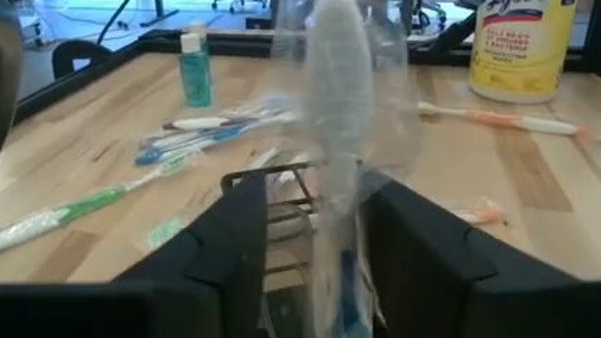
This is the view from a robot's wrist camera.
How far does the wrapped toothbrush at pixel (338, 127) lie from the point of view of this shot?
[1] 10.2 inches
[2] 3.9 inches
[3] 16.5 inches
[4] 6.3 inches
[2]
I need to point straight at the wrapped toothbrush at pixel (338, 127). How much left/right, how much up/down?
right by 0.1 inches; up by 0.7 inches
